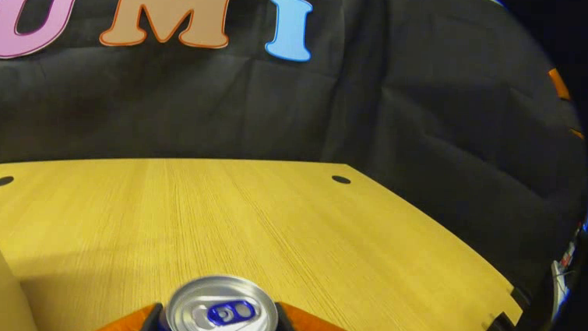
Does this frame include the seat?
No.
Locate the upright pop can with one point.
column 218, row 329
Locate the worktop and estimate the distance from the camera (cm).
column 220, row 218, 34.2 centimeters
